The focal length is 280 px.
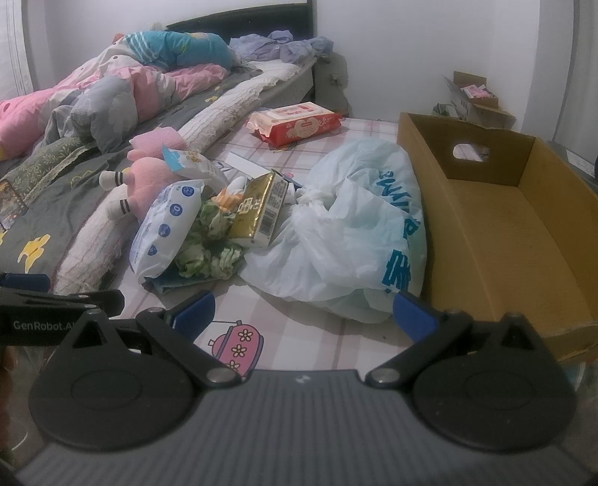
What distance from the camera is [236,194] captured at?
35.2 centimetres

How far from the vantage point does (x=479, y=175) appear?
0.428 meters

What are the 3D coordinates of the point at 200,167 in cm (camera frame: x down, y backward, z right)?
(-8.5, -36.1, -14.2)

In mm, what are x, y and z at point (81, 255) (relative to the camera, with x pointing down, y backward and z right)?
(31, -256, -268)

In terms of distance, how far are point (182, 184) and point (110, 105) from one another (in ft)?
1.562

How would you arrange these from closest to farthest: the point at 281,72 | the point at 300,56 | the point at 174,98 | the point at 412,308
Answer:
the point at 412,308 → the point at 174,98 → the point at 281,72 → the point at 300,56

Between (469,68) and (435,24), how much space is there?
39.3 cm

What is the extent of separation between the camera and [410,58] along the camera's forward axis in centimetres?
154.4

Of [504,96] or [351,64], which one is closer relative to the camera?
[504,96]

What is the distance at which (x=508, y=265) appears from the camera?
29.6cm

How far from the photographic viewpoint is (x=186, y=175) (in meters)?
0.338

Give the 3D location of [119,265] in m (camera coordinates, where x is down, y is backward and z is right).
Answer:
(0.048, -0.307, -0.243)

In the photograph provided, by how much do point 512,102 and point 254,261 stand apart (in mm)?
1796

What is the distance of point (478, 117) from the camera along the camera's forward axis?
1.349m

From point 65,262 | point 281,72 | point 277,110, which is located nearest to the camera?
point 65,262

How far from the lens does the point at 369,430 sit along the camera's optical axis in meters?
0.040

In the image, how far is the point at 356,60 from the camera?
1647 millimetres

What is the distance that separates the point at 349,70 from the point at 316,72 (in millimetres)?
237

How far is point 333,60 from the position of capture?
1.680m

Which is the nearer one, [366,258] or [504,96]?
[366,258]

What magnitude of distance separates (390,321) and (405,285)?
0.229 ft

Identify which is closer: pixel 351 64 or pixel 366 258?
pixel 366 258

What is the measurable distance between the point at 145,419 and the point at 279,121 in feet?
1.834
